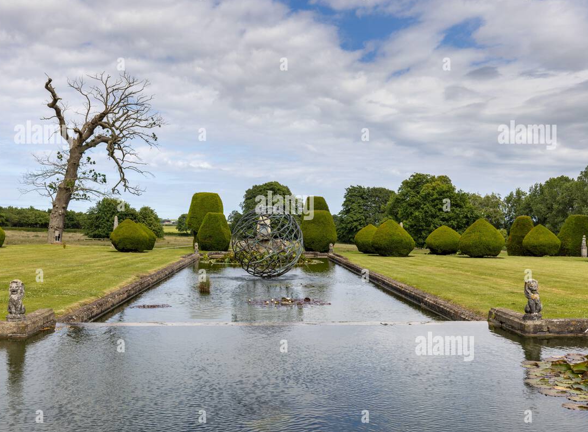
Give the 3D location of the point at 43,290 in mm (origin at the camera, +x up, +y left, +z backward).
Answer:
(-2176, 7281, -14589)

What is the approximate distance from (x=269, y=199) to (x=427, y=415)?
2409 inches

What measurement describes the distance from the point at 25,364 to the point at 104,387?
2.04 metres

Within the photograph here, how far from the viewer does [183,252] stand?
121 feet

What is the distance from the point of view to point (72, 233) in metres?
67.4

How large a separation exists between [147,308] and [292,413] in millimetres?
8884

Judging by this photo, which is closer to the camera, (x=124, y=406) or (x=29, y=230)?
(x=124, y=406)

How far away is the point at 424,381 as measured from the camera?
264 inches

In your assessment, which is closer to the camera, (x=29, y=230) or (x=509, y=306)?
(x=509, y=306)

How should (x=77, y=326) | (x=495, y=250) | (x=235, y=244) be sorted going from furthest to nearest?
(x=495, y=250) → (x=235, y=244) → (x=77, y=326)

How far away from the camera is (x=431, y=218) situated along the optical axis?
48013 millimetres

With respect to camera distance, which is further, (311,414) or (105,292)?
(105,292)

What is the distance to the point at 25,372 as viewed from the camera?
7.03 meters

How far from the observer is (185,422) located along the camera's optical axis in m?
5.09

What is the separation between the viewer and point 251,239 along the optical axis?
26.1m

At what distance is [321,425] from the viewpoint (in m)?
5.08

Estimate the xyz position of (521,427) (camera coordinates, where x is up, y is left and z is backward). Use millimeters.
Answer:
(-2129, -2286, -5100)

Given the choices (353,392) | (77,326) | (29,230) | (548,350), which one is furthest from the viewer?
(29,230)

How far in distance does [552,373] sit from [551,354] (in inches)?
53.4

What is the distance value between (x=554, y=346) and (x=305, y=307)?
6201mm

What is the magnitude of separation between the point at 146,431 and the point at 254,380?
2029mm

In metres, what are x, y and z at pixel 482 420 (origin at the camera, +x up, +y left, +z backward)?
(-2.13, -1.95, -5.26)

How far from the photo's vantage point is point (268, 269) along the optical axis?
21504 millimetres
